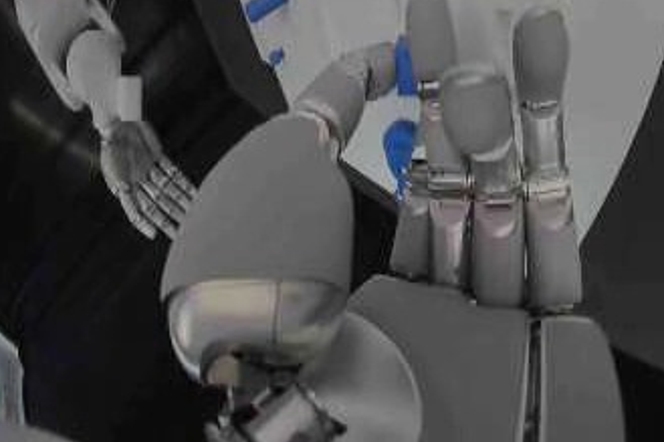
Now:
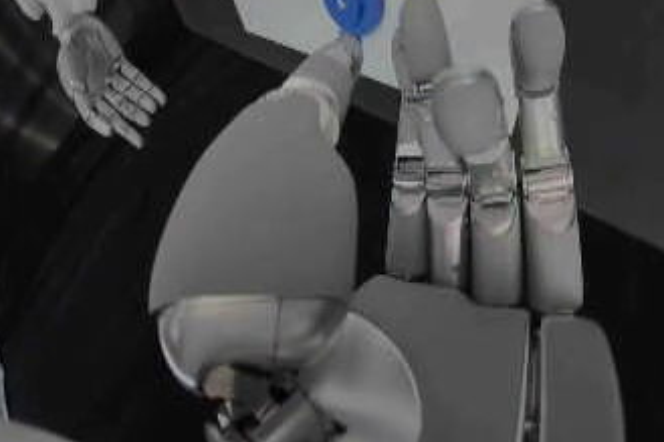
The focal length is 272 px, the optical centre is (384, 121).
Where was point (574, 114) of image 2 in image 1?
[606, 284]
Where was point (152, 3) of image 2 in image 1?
[196, 49]
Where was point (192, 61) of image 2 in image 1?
[234, 107]
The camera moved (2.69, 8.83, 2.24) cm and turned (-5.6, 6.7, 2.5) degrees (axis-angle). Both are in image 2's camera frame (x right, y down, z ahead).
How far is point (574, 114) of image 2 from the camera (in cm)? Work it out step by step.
Same point in image 1: (606, 284)
Lens distortion: too large to triangulate
Depth ≈ 17.4 cm
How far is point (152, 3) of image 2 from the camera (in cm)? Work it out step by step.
Same point in image 1: (196, 49)
Lens distortion: too large to triangulate
Depth ≈ 82.9 cm
